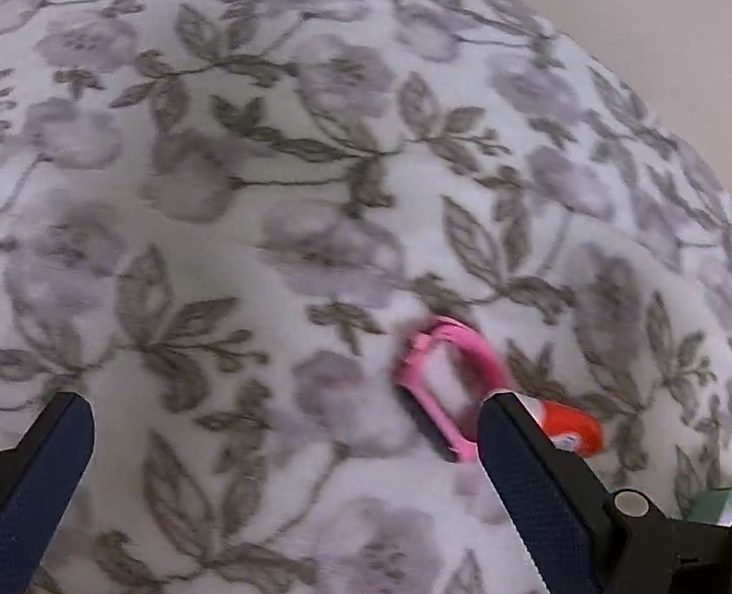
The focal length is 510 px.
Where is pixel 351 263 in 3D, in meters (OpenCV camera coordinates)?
(-0.007, -0.017, 0.255)

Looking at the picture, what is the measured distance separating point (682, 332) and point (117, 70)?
1.302 feet

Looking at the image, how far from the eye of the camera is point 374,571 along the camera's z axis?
0.21m

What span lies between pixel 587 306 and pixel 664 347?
0.07 metres

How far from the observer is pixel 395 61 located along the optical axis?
0.31 m

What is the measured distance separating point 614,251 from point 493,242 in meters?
0.09

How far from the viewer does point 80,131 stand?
242mm

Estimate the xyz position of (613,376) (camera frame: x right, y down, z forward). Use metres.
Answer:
(0.144, 0.047, 0.270)

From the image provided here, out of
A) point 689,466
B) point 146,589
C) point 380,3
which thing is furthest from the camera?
point 380,3

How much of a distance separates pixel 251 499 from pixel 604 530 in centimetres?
16.8

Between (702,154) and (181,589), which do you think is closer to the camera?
(181,589)

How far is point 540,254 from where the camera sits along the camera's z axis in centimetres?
28.3

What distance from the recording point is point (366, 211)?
0.874 ft

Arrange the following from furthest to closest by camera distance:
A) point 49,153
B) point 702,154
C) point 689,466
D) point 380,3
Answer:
point 702,154 → point 380,3 → point 689,466 → point 49,153

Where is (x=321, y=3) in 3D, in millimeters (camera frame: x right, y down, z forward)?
(-25, -204, 315)

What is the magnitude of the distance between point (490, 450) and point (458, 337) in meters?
0.13

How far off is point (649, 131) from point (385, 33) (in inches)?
8.79

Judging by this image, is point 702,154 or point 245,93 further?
point 702,154

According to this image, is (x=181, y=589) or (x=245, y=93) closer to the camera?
(x=181, y=589)

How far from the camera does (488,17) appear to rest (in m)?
0.35

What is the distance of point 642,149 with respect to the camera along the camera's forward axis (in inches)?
13.38

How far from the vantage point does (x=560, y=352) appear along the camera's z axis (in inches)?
10.51

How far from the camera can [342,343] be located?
0.790 ft
